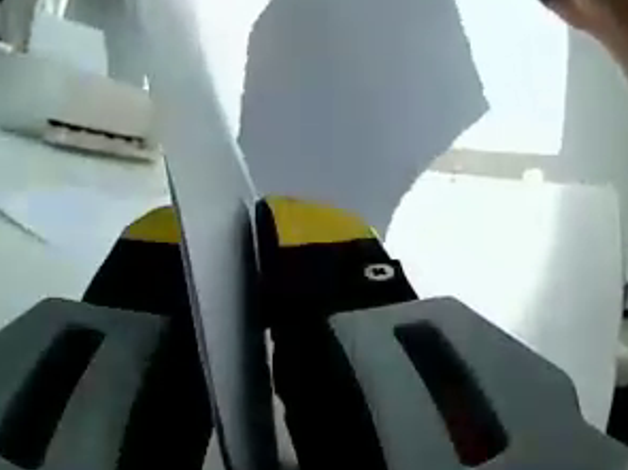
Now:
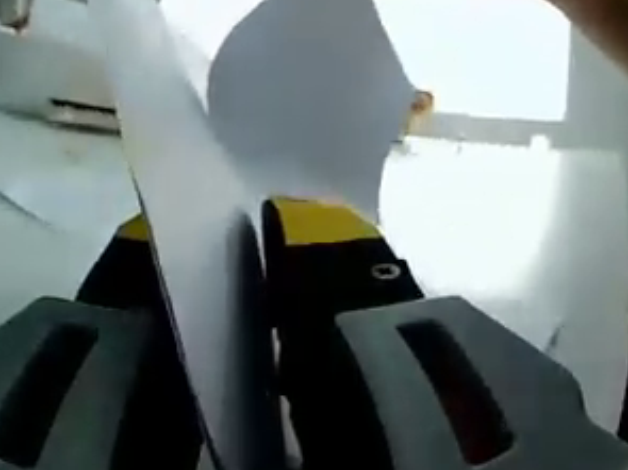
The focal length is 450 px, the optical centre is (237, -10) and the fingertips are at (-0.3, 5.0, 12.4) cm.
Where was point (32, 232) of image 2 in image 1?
[29, 248]
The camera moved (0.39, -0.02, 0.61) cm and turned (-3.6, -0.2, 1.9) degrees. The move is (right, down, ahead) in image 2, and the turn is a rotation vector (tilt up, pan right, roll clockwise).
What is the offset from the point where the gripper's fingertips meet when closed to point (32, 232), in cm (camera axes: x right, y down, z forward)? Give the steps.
Match in image 1: (29, 248)
Lens distortion: too large to triangulate
Estimated depth: about 24.2 cm
Right of the camera: about -13.5 cm
Down from the camera: about 15.9 cm
Offset = (right, down, depth) - fingertips = (-13.5, 15.9, 24.2) - (-0.3, 5.0, 12.4) = (-13.2, 10.9, 11.8) cm
Between the fingers? no
